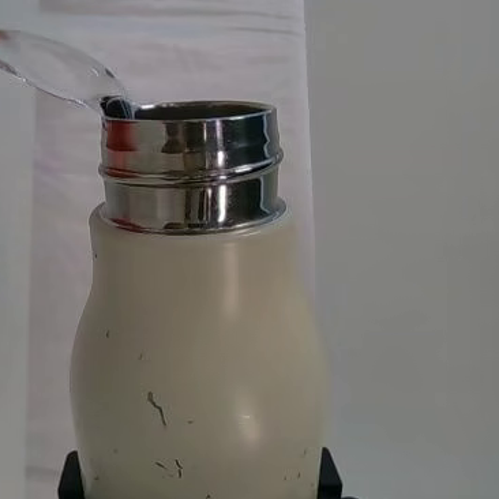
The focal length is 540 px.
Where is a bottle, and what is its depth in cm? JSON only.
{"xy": [198, 386], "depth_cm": 12.2}
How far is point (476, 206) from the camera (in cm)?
68.7
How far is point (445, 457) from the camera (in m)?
0.739
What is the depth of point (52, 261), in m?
0.582
